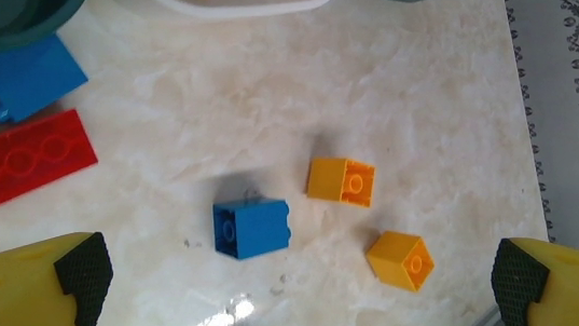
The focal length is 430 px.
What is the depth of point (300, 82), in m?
0.340
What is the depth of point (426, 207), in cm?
42.1
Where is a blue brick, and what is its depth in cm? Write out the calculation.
Location: (251, 228)
Endpoints: (215, 232), (287, 226)
Apparent span = sqrt((287 - 215)**2 + (232 - 226)**2) = 72 px
Actual span ~ 4.8 cm
Depth = focal length * actual span / apparent span = 430 * 4.8 / 72 = 28.7 cm
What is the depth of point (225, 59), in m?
0.302
